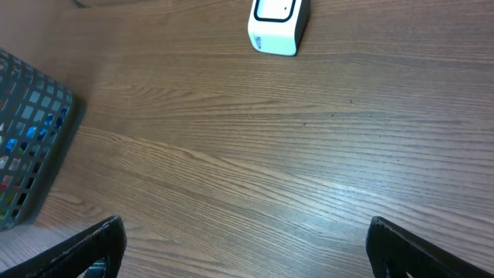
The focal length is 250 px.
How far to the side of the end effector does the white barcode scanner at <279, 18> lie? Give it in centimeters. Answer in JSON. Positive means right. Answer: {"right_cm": 5.5}
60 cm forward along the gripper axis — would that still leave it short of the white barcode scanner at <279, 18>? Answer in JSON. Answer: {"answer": false}
